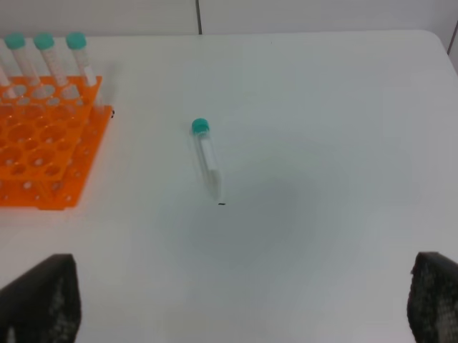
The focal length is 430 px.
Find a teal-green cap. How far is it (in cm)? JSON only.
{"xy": [75, 39], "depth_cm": 48.1}
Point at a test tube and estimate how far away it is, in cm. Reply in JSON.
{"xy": [44, 41], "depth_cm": 47.6}
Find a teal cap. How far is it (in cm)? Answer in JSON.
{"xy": [15, 41], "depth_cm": 47.9}
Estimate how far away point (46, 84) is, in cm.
51.8
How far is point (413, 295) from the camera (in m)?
0.12
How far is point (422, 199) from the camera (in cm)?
45.2
